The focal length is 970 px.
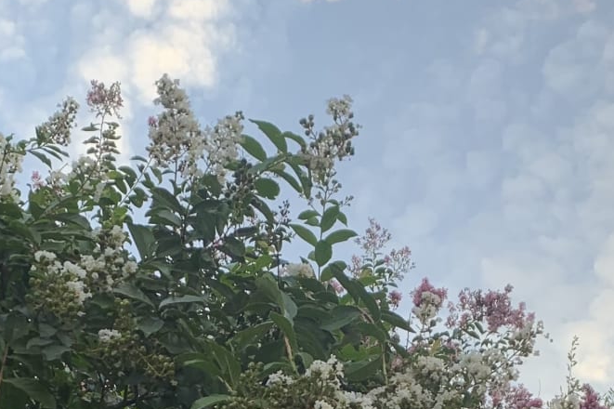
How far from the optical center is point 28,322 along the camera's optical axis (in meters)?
3.29

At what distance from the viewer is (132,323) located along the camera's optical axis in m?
3.35

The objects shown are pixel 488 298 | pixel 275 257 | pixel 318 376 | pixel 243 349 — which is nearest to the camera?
pixel 318 376

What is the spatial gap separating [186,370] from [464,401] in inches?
39.6

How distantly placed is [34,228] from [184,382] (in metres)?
0.78

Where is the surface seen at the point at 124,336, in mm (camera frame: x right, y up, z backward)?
(-631, -452, -3352)

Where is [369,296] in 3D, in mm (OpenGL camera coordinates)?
(216, -322, -3430)

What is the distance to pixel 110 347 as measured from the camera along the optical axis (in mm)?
3375

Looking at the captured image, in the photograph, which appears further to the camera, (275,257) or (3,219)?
(275,257)

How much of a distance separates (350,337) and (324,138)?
2.67 feet

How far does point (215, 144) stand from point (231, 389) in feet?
3.45

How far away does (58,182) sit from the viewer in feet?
14.8

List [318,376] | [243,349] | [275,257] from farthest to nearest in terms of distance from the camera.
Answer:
[275,257], [243,349], [318,376]

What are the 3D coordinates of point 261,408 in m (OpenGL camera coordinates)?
(-0.14, -0.62, -2.98)

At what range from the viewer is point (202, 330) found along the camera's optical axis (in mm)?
3643

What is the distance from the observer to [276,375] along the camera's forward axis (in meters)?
2.97

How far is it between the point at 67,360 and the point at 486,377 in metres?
1.60

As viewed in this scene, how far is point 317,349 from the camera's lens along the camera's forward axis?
11.4 feet

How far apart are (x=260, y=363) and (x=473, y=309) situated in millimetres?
6187

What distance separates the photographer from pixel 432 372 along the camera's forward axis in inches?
135

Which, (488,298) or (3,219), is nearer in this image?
(3,219)

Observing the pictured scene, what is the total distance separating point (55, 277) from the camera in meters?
3.15
